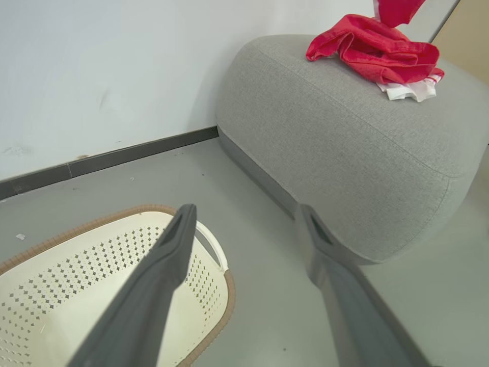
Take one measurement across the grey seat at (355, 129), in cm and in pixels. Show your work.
Real span ~ 52.1 cm
Opposite edges: (235, 57), (464, 195)
Apparent span = sqrt((464 - 235)**2 + (195 - 57)**2) = 267 px
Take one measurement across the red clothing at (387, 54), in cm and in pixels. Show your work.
Real span ~ 23.8 cm
Opposite edges: (322, 33), (443, 73)
Apparent span = sqrt((443 - 322)**2 + (73 - 33)**2) = 127 px
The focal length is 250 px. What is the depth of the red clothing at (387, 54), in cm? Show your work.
Distance = focal length * real span / apparent span = 250 * 23.8 / 127 = 46.9 cm
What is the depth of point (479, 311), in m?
0.636
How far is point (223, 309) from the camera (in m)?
0.339
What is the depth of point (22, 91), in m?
0.400
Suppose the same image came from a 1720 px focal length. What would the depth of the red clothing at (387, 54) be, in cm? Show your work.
Distance = focal length * real span / apparent span = 1720 * 23.8 / 127 = 322.3 cm
